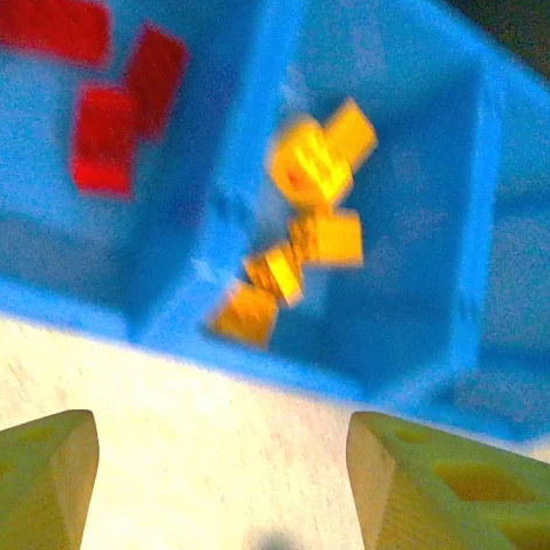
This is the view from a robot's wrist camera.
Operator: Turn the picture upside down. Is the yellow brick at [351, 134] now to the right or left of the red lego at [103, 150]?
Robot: Left.
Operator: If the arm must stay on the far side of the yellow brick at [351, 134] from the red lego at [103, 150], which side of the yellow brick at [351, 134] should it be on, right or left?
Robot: Right.
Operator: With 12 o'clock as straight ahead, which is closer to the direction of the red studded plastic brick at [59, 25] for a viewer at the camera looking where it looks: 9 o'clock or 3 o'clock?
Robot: 9 o'clock.
